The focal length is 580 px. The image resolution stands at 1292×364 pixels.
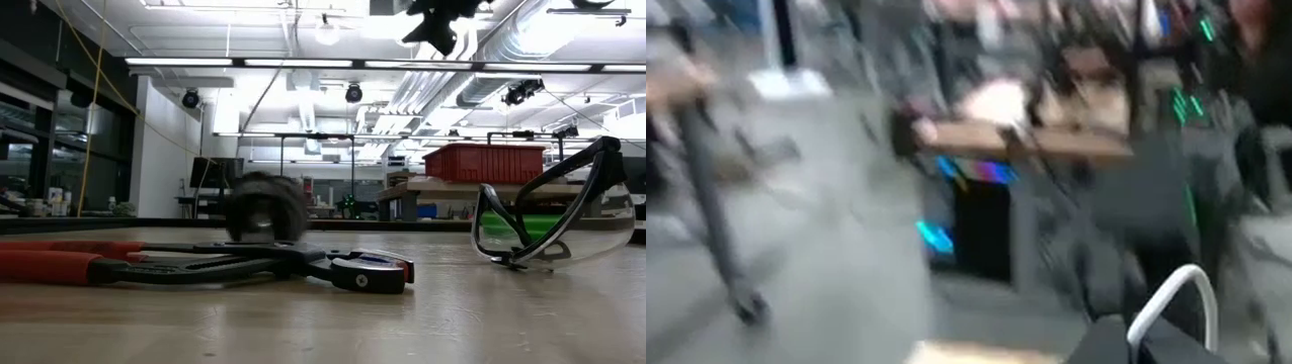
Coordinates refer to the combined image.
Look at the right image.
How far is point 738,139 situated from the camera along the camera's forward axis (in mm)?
4797

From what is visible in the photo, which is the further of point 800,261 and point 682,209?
point 682,209

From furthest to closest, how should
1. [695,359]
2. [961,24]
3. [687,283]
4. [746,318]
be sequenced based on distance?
[961,24], [687,283], [746,318], [695,359]

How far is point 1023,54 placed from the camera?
4.66m

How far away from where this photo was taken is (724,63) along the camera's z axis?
16.524ft

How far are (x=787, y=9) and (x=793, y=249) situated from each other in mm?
1486

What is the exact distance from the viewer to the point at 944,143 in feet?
7.52

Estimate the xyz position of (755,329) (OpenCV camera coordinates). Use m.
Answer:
(-0.850, 0.603, 2.472)

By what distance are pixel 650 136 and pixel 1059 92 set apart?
2.35 metres

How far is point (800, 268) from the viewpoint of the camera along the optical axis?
9.660 ft

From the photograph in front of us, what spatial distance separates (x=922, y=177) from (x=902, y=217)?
80.5 cm

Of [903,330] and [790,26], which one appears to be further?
[790,26]

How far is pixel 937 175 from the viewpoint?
2689mm

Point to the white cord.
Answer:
(1166,293)

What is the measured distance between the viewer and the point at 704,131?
2230 millimetres

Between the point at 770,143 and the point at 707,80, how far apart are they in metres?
2.87

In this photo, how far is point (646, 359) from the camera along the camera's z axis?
2.32 m

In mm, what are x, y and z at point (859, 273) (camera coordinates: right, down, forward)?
(-510, 444, 2862)
